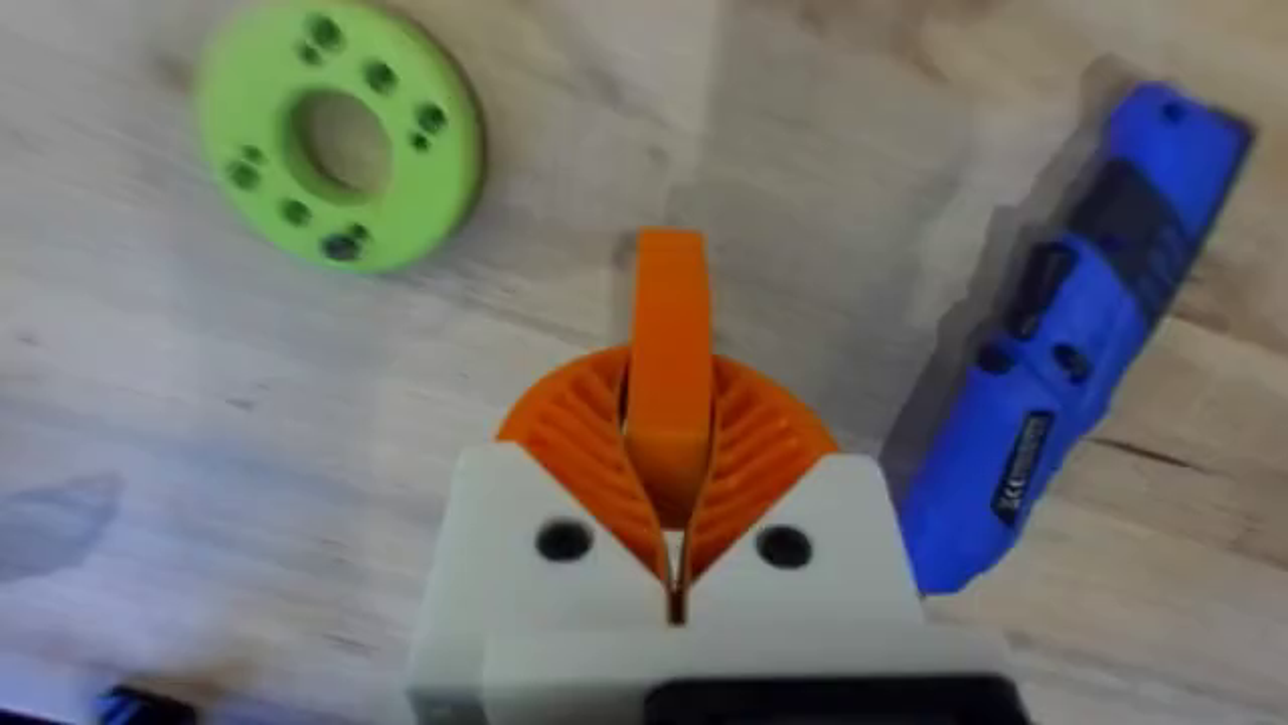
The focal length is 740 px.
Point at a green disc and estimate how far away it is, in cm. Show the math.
Position in the image: (296, 51)
Endpoints: (204, 136), (481, 136)
Apparent size = 481 − 204 = 277 px
True size ≈ 9.2 cm
Distance = focal length × true size ÷ apparent size = 740 × 9.2 ÷ 277 = 24.6 cm
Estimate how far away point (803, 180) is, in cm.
27.4
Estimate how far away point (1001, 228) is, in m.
0.283
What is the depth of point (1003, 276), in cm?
29.2
